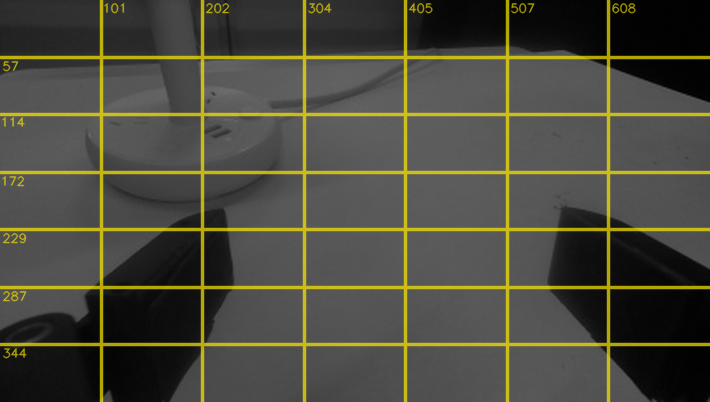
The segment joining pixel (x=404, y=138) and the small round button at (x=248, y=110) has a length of 13.3 centimetres.
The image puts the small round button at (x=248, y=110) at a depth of 25.2 centimetres.
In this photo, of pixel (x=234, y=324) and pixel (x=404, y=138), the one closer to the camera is pixel (x=234, y=324).
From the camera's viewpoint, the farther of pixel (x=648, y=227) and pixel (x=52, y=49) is pixel (x=52, y=49).
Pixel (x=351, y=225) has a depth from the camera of 22.1 centimetres.
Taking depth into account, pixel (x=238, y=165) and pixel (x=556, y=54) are 61.2 centimetres apart.
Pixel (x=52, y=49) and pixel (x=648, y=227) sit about 151.6 centimetres from each other.
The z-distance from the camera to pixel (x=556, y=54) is 61.2 centimetres.
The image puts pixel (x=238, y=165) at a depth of 22.0 centimetres.
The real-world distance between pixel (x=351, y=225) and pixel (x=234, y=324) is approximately 8.8 centimetres.
